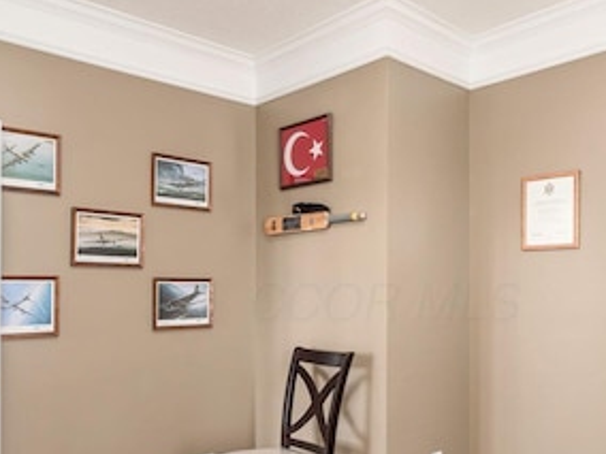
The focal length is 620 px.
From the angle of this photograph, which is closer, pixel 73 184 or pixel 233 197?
pixel 73 184

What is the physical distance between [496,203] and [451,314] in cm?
71

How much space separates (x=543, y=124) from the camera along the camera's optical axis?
11.1 feet

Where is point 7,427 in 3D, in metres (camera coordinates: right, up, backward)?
(-1.39, -0.98, -3.07)

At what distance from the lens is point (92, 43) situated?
3.54 meters

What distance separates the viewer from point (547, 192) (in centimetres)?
330

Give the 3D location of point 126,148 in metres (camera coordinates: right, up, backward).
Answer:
(-0.93, 0.40, -3.61)

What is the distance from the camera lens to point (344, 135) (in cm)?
354

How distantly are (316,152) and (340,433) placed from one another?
1.61 m

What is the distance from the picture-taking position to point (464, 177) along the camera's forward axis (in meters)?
3.71

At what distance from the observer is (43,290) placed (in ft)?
10.6

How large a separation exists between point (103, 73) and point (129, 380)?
1.65 meters

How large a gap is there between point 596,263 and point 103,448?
9.11ft

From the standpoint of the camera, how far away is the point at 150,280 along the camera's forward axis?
3612mm

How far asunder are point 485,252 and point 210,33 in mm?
2034

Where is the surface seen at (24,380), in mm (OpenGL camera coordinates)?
(-1327, -766, -3136)

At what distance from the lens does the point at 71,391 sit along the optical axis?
3269 mm

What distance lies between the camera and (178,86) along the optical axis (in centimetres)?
386

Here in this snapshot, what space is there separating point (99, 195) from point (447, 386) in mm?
2187

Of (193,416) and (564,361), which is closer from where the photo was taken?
(564,361)
